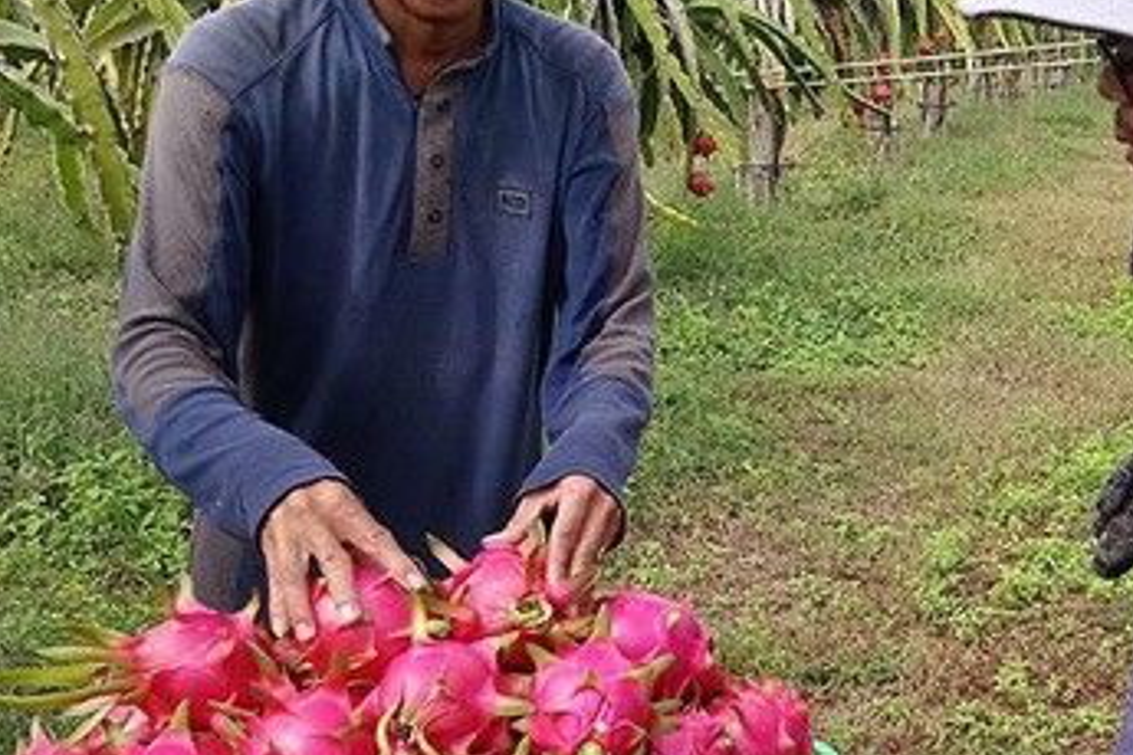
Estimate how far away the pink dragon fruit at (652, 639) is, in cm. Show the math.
Edge pixels: (621, 592), (701, 694)
True size ≈ 10.1 cm
Apparent size = sqrt((701 - 621)^2 + (694 - 592)^2) = 130 px
Focal length ≈ 1940 px
Distance = focal length * true size / apparent size = 1940 * 10.1 / 130 = 150.7 cm
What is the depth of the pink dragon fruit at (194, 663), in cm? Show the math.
Edge pixels: (127, 662), (265, 662)
True size ≈ 10.4 cm
Apparent size = 265 - 127 = 138 px
Distance = focal length * true size / apparent size = 1940 * 10.4 / 138 = 146.2 cm
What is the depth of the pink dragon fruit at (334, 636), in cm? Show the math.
Edge pixels: (285, 644), (409, 644)
True size ≈ 9.8 cm
Apparent size = 409 - 285 = 124 px
Distance = focal length * true size / apparent size = 1940 * 9.8 / 124 = 153.3 cm
